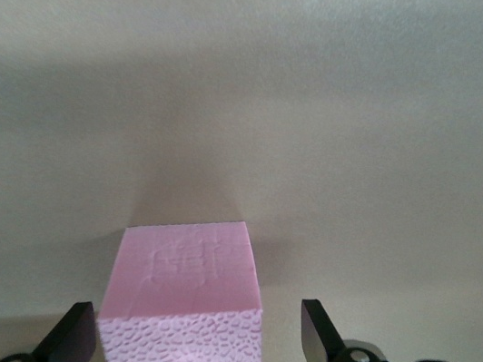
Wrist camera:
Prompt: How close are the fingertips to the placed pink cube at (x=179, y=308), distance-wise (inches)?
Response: 1.8 inches.

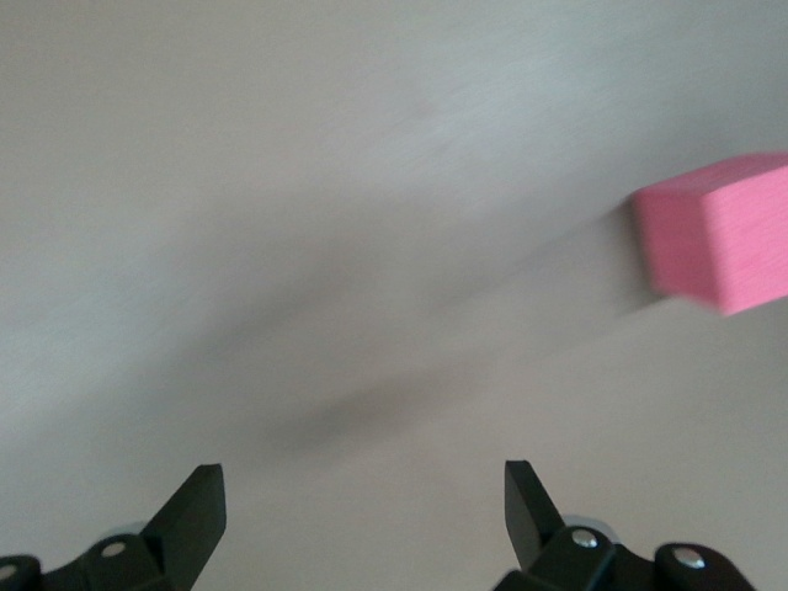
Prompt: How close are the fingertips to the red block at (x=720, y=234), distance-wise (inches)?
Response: 7.3 inches.

